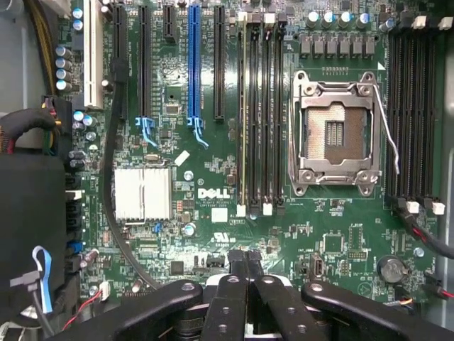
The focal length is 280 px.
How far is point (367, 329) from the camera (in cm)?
8.4
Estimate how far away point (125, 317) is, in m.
0.082
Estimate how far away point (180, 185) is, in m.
0.235
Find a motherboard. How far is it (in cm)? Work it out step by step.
Pixel: (279, 118)
Edges: (72, 148), (440, 151)
Apparent size = √((440 - 72)² + (151 - 148)²) = 368 px
Real size ≈ 31.0 cm
Depth = focal length · real size / apparent size = 280 · 31.0 / 368 = 23.6 cm
